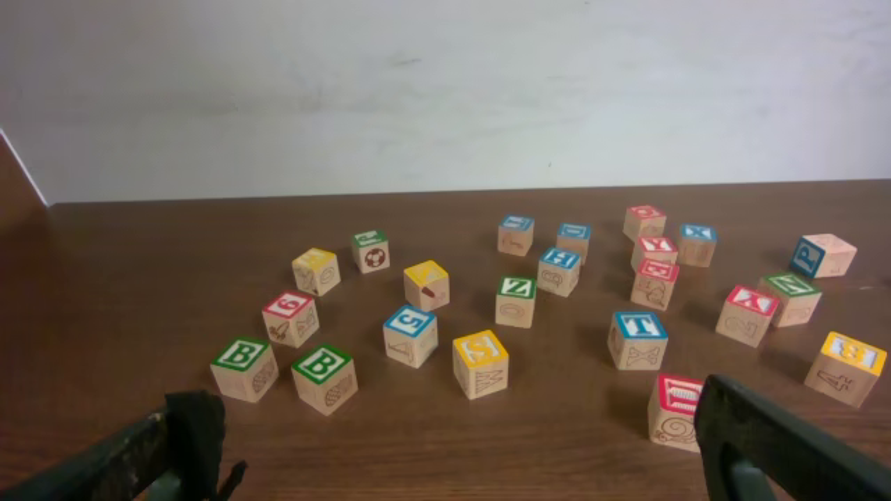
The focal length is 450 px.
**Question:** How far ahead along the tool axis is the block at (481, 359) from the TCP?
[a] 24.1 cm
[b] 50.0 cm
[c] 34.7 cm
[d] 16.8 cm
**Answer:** [d] 16.8 cm

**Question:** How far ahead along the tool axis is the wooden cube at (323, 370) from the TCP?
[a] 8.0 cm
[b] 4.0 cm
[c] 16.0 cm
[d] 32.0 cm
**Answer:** [c] 16.0 cm

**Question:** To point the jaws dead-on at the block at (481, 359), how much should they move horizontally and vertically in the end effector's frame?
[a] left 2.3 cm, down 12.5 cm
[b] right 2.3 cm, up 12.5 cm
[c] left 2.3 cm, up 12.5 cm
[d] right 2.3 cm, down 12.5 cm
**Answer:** [d] right 2.3 cm, down 12.5 cm

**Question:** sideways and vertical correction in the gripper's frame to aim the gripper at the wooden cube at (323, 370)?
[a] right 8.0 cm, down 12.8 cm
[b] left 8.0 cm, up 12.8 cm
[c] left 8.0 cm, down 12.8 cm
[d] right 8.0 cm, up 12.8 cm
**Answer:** [c] left 8.0 cm, down 12.8 cm

